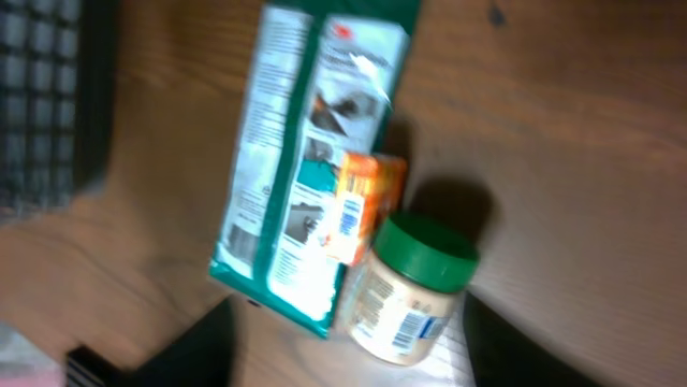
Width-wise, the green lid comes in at 61 mm.
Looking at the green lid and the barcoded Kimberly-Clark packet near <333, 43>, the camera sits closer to the green lid.
